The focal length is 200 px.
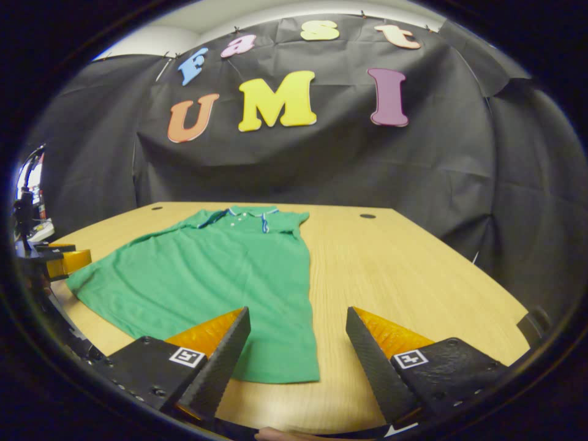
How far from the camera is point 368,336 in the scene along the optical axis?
96mm

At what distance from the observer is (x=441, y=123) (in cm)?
50.7

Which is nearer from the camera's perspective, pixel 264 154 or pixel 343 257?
pixel 343 257

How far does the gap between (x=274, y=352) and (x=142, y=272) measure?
0.292 meters

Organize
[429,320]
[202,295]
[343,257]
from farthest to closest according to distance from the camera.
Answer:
[343,257] > [202,295] > [429,320]

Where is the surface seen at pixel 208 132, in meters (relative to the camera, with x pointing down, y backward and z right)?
(-0.481, -0.790, -0.412)

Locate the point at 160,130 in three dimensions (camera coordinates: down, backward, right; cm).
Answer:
(-59.6, -81.2, -77.5)

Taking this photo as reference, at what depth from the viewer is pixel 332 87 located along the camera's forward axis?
604mm

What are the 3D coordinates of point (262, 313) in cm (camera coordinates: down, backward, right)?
(12.8, -21.2, -3.9)

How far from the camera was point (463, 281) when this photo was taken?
225 millimetres

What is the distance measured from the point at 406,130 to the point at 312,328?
0.774m

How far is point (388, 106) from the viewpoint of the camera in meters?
0.566

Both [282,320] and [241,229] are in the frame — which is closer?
[282,320]

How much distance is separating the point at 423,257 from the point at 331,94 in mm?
727

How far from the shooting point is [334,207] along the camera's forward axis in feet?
2.366

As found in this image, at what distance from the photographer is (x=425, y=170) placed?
59.6 centimetres

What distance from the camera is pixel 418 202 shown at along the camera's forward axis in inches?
25.12

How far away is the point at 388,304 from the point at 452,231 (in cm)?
57.9

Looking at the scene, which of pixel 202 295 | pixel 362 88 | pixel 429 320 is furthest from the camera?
pixel 362 88

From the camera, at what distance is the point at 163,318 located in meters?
0.180

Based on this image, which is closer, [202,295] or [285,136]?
[202,295]

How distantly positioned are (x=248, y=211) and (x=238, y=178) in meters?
0.296

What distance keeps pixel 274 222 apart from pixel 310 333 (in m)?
0.380
